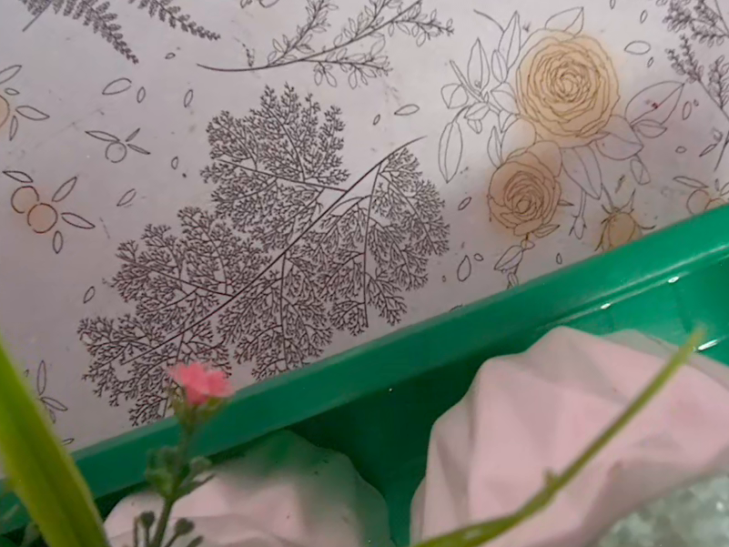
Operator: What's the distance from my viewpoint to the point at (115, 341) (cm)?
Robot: The point at (115, 341) sits about 22.2cm away.
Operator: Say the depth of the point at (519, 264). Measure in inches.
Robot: Somewhere near 8.3in.
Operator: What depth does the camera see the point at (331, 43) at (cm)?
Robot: Depth: 21.9cm.
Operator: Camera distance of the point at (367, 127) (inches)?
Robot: The camera is 8.6in from the point at (367, 127).
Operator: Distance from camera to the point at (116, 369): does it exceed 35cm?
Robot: Nope
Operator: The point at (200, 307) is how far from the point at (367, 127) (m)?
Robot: It comes to 0.080m.
